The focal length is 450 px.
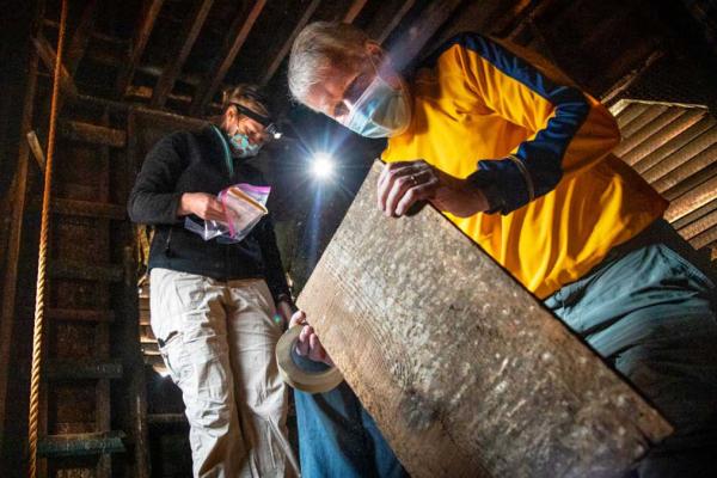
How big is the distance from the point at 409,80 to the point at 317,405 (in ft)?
5.24

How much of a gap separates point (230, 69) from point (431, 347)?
436 cm

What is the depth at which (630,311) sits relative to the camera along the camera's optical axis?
1306mm

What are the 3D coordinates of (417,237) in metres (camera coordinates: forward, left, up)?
(1.30, -0.17, 0.01)

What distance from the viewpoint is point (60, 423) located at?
3293 millimetres

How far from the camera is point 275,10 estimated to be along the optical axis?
4.20 m

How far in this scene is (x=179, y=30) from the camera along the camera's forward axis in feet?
14.2

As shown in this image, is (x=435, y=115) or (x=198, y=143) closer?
(x=435, y=115)

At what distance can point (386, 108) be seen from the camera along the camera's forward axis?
6.43 feet

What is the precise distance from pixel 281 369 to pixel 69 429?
239cm

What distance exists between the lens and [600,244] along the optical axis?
1408 mm

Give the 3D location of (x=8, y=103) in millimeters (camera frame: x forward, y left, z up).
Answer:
(2057, 1592, 618)

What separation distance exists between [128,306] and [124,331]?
21 cm

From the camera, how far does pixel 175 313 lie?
2578 millimetres

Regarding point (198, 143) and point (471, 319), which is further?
point (198, 143)

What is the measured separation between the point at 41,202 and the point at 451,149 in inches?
162

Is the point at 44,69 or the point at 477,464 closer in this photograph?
the point at 477,464

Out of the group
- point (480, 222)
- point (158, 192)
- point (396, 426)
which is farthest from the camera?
point (158, 192)

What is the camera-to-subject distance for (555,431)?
0.89 meters

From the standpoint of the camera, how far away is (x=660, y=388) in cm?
109

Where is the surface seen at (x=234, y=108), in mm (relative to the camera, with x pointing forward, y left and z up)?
(3355, 919, 972)

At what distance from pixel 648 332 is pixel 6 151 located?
261 centimetres

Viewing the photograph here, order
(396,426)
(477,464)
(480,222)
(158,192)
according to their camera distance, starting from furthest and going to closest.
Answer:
(158,192), (480,222), (396,426), (477,464)
